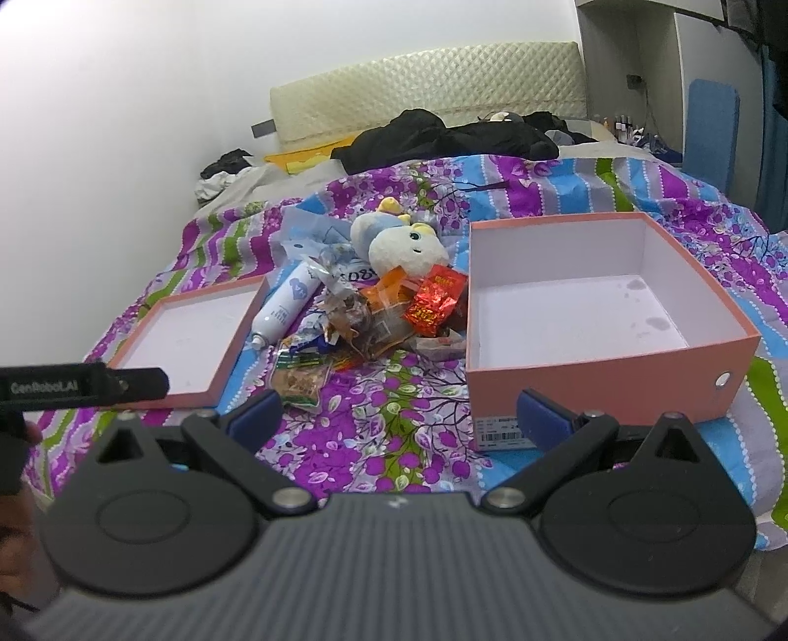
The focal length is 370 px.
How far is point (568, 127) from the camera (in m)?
1.471
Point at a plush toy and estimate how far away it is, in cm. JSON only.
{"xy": [384, 236], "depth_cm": 57.9}
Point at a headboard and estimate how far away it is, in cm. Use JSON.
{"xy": [461, 83], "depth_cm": 173.2}
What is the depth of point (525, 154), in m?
0.881
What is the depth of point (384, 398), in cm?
41.4
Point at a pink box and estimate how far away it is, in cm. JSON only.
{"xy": [589, 310], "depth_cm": 51.0}
